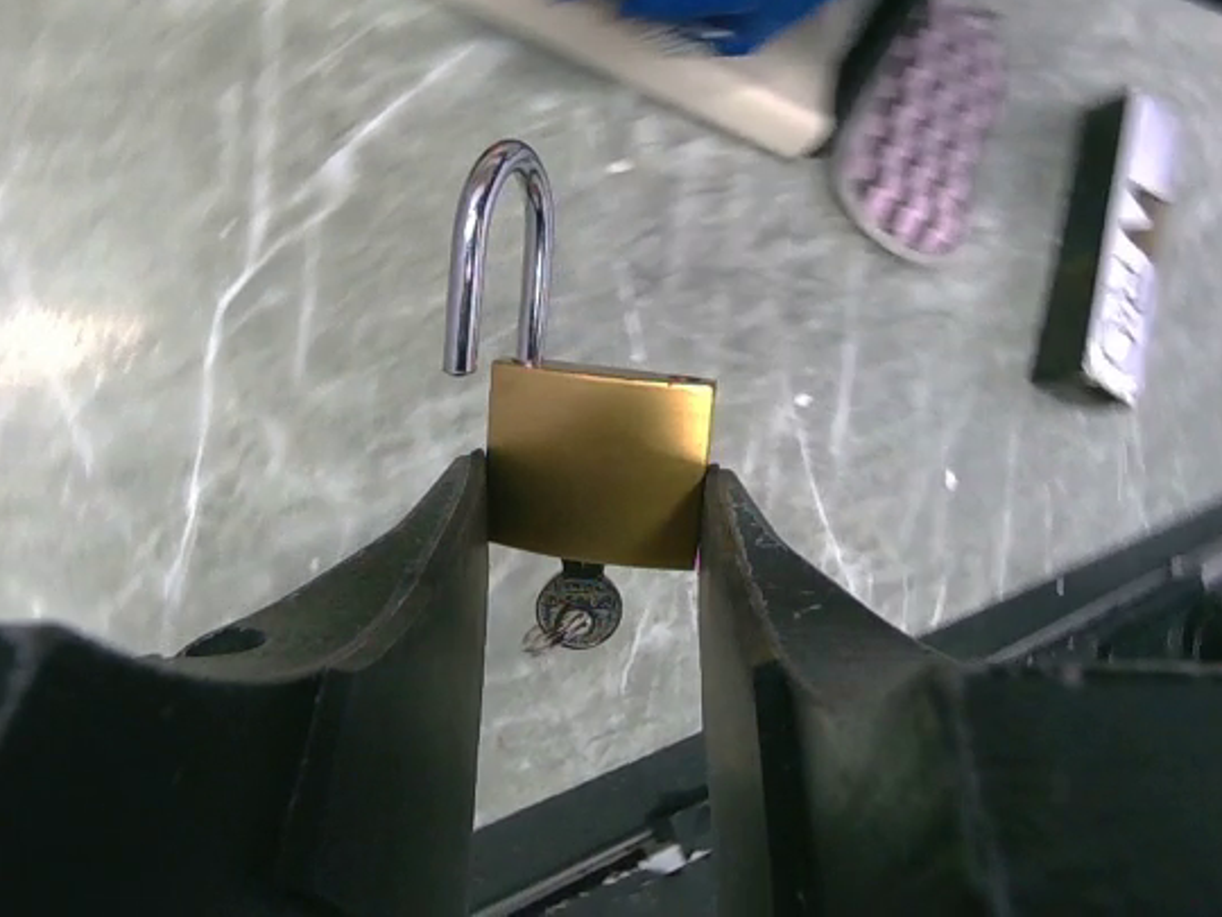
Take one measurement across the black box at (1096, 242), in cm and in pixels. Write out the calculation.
Physical size ≈ 5.2 cm
Edge pixels: (1062, 236), (1155, 254)
Size in pixels = √((1155 − 1062)² + (254 − 236)²) = 95 px
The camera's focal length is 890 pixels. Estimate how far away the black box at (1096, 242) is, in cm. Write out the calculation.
Depth = focal length × physical size ÷ size in pixels = 890 × 5.2 ÷ 95 = 48.7 cm
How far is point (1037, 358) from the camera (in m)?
0.51
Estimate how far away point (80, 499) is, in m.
0.29
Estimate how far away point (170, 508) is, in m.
0.30
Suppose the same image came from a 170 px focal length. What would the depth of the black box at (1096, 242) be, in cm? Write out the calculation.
Depth = focal length × physical size ÷ size in pixels = 170 × 5.2 ÷ 95 = 9.3 cm
